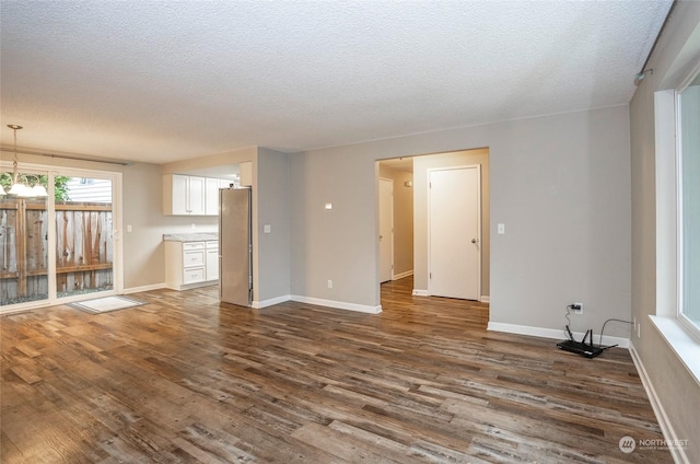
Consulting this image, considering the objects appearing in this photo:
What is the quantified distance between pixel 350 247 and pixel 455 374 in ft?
8.49

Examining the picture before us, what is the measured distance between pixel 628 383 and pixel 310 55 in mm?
3347

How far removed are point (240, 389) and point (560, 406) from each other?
90.1 inches

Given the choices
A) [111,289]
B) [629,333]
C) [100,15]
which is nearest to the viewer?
[100,15]

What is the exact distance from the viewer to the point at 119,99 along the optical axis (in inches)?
126

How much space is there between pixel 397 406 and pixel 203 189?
20.4ft

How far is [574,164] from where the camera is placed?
3631 millimetres

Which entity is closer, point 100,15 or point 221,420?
point 100,15

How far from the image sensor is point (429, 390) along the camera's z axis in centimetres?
268

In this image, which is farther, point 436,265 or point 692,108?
point 436,265

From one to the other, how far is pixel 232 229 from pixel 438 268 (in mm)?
3386

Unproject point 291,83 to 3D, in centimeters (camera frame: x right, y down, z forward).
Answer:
(-47, -119, 287)

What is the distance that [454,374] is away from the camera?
2.94m

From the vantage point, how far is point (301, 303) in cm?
557

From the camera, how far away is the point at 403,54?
2373mm

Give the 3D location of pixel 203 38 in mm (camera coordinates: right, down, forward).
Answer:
(-881, -1165, 2154)

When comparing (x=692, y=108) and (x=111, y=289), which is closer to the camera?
(x=692, y=108)

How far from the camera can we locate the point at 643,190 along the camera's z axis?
2.81 meters

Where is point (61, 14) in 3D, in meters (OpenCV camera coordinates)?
(-1.53, -1.15, 1.89)

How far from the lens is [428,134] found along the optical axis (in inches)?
176

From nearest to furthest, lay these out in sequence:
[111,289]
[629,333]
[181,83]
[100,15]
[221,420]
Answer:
[100,15], [221,420], [181,83], [629,333], [111,289]

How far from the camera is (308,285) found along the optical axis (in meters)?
5.62

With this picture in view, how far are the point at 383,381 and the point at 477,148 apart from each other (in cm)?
284
